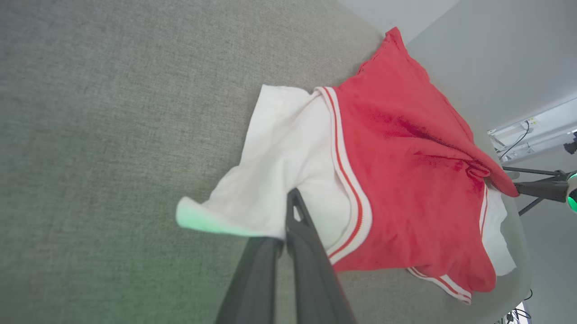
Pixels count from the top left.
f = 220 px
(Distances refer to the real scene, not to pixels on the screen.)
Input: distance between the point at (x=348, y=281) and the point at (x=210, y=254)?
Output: 105 mm
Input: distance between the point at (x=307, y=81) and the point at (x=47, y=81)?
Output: 168 mm
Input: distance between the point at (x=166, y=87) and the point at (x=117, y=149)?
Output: 45 mm
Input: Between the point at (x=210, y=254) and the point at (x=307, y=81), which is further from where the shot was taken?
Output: the point at (x=307, y=81)
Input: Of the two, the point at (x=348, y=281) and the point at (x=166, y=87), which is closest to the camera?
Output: the point at (x=166, y=87)
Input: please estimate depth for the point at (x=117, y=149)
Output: 111 mm
